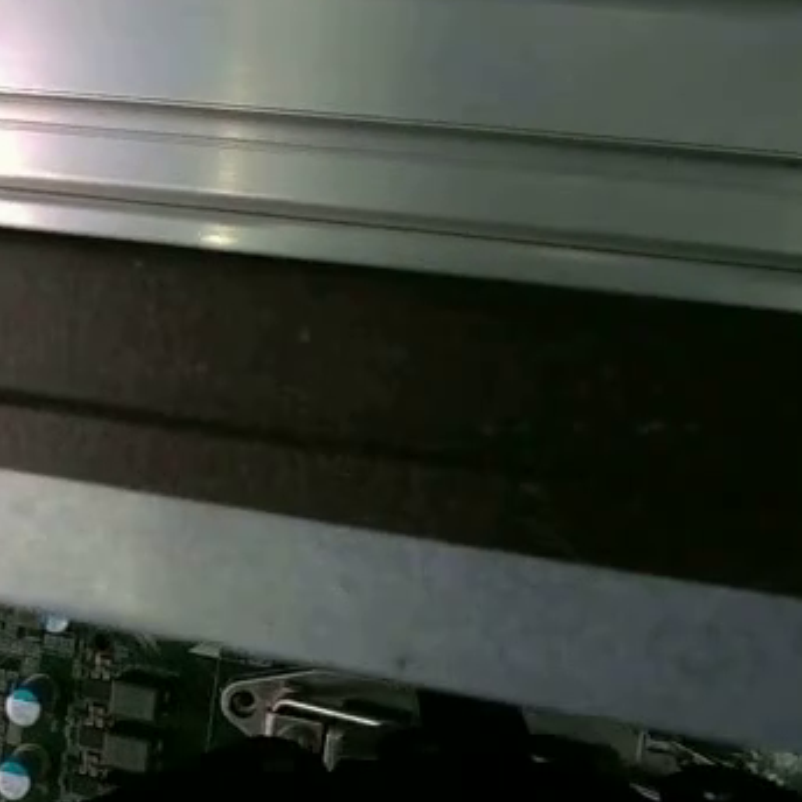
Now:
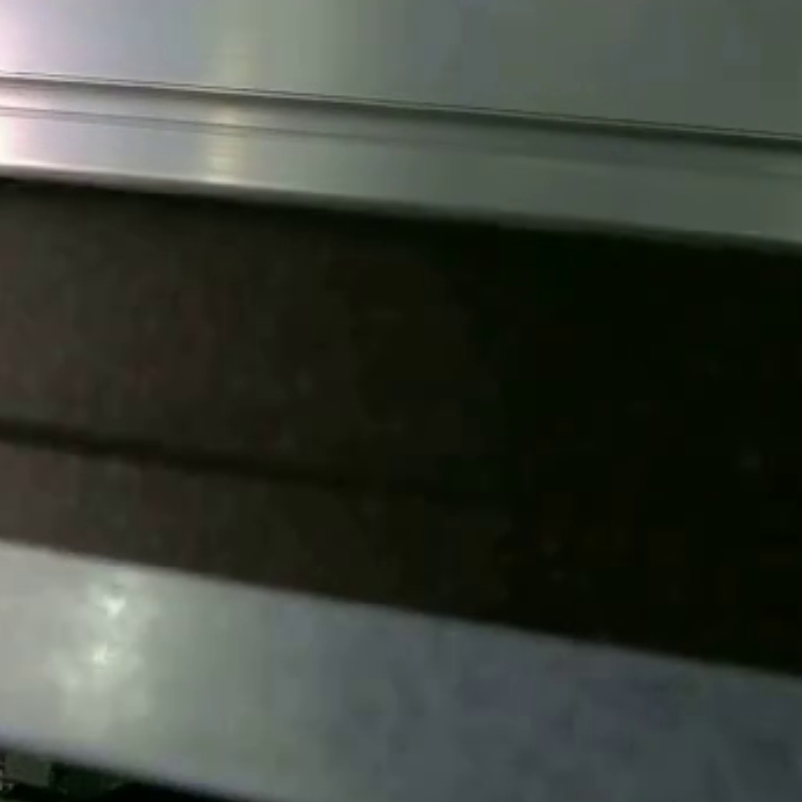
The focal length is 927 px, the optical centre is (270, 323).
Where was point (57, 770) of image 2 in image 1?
[152, 755]
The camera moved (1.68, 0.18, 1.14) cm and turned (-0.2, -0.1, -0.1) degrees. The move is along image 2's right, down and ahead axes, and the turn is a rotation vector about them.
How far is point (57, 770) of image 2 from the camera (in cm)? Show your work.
Same point in image 1: (152, 755)
Lens distortion: small
With the camera's turn undone = (152, 755) rotated by (0.2, 0.1, 0.1) degrees = (153, 751)
Disparity in x = 153 - 57 = 96 px
Pixels from centre = 153 - 270 = -117 px
Depth = (focal length * move right - pixels from centre * move ahead) / disparity = (927 * 1.68 - (-117) * 1.14) / 96 = (1557.36 - (-133.38)) / 96 = 1690.74 / 96 = 17.6 cm
